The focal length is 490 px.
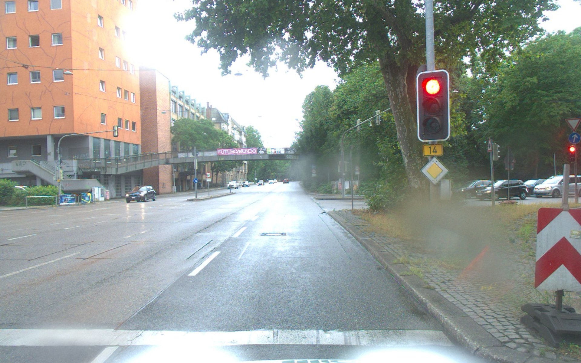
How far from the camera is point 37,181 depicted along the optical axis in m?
53.6

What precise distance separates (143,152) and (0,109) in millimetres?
23695

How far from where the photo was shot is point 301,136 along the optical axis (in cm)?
7148

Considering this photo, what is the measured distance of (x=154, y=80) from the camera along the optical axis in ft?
255

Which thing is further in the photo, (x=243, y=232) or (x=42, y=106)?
(x=42, y=106)

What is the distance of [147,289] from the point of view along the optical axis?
6974mm

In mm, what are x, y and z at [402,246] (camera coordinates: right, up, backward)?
(2313, -1395, -10508)

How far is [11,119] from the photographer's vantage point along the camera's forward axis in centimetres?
5637

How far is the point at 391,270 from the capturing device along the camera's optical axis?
8.40 metres

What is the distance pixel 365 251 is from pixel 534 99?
53334 millimetres

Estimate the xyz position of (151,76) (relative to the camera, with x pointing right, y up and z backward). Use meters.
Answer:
(-22.90, 15.44, -77.66)

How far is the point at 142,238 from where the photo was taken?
1398 cm

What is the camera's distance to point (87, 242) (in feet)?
43.4

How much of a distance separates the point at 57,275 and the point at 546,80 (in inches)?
2303

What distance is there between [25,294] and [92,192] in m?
49.8

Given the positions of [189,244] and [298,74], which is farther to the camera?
[298,74]

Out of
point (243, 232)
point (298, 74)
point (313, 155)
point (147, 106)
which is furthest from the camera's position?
point (147, 106)

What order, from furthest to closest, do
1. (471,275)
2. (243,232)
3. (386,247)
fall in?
(243,232) → (386,247) → (471,275)

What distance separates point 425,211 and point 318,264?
500 inches

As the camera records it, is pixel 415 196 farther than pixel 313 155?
No

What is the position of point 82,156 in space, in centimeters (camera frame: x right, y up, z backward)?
(-2540, 254, -5832)

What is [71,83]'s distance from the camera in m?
55.3

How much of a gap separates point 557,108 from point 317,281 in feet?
177
